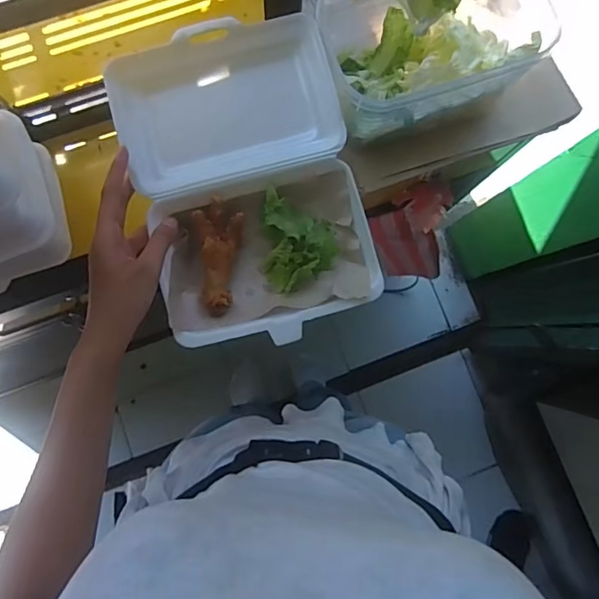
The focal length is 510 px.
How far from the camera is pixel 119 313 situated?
0.393m

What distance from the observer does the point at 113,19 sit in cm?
52.6

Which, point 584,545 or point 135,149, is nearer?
point 135,149

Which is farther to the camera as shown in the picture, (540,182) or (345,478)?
(540,182)

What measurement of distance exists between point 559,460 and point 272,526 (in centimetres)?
109.6

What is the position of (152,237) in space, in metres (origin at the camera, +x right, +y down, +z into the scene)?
(-0.122, -0.052, 0.415)

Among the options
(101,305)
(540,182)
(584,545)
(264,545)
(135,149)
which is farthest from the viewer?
(584,545)

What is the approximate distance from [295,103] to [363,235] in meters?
0.138

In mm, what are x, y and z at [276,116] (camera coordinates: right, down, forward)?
(-22, -170, 455)

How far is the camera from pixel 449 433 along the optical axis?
1374mm

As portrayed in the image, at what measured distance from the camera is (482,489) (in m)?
1.364

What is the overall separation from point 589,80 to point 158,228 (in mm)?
1714

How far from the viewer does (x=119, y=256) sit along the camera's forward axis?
1.299 ft

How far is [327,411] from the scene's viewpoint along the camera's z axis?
1.887 feet

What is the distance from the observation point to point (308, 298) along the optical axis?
44.3 cm

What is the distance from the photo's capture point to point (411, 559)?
0.780 feet

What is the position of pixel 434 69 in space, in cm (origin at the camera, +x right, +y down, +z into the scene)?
(13.6, -23.2, 49.1)

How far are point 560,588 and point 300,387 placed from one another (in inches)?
29.92

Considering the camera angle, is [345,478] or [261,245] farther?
[261,245]

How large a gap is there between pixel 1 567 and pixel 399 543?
295 mm

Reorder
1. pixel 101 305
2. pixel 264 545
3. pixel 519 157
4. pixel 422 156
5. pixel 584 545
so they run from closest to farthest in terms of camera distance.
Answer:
1. pixel 264 545
2. pixel 101 305
3. pixel 422 156
4. pixel 584 545
5. pixel 519 157

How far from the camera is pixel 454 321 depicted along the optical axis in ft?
4.575

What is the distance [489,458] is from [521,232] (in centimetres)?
62.8
